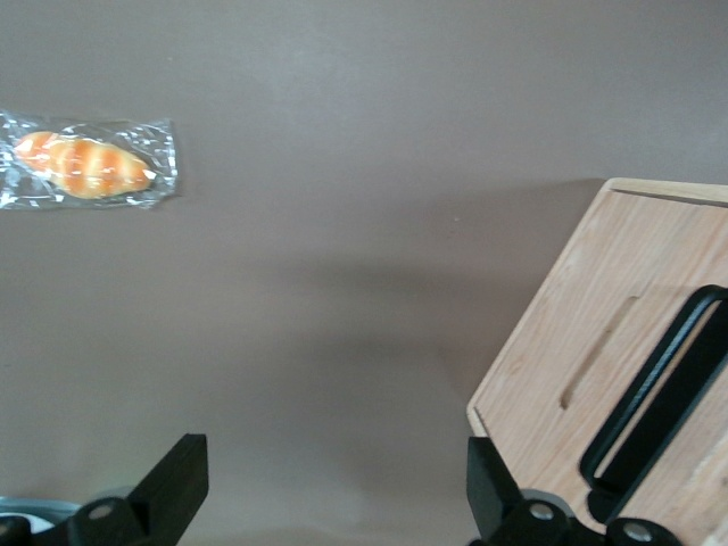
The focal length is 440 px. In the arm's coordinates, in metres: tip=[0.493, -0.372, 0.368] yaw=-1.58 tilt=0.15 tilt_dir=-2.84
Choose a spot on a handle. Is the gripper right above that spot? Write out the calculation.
Handle: pixel (660, 404)
Where the gripper would land: (339, 227)
Offset right in the picture ≈ 0.221 m
Offset up in the picture ≈ -0.078 m
Picture right, in the arm's axes = (cos(yaw), sin(yaw)) = (cos(-1.58), sin(-1.58)) = (-0.009, -1.000)
Picture up, in the arm's axes = (-sin(yaw), cos(yaw)) = (1.000, -0.009)
Move = offset right * picture right + offset up * picture up = 0.221 * (-0.009, -1.000) + (-0.078) * (1.000, -0.009) = (-0.080, -0.220) m
Target = tip + move = (0.493, -0.372) + (-0.080, -0.220) = (0.413, -0.592) m
Distance to move = sqrt((-0.080)^2 + (-0.220)^2) = 0.234 m
Lined up (within 0.02 m)? 0.234 >= 0.02, so no
